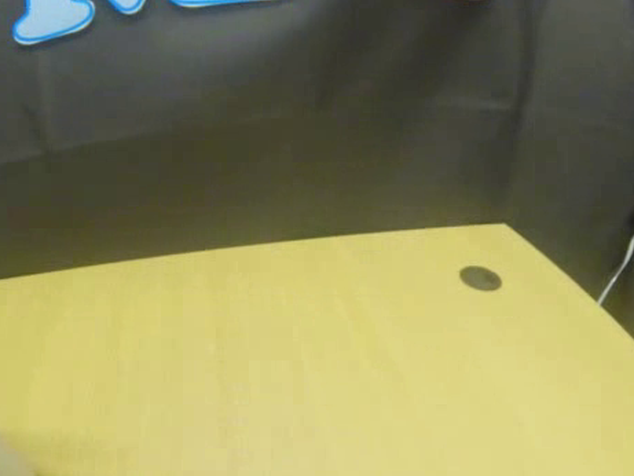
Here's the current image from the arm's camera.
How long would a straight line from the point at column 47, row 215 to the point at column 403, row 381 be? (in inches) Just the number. 20.1
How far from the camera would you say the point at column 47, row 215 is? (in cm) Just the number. 53.0
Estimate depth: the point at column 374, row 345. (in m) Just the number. 0.402
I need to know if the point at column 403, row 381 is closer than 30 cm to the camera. no
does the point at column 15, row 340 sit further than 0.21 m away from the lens yes
